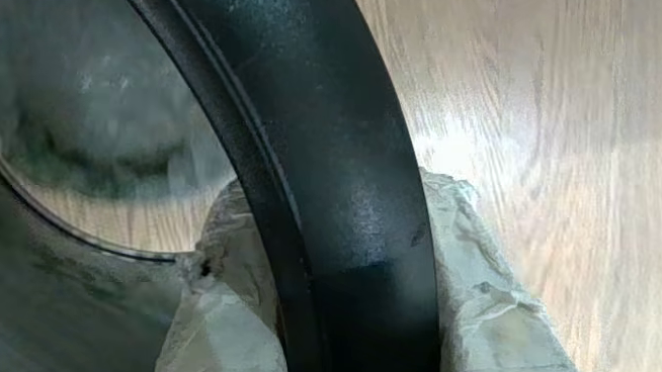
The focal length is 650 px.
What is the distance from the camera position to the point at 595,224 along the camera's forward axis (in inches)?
34.56

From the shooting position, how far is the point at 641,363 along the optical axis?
90.9cm

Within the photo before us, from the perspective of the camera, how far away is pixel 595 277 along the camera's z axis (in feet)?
2.911

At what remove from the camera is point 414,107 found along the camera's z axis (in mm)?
778

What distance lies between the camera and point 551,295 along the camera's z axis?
0.872m

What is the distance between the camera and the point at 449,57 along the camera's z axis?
0.783m

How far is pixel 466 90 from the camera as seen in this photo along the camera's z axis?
2.616 feet

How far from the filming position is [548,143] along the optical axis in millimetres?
844
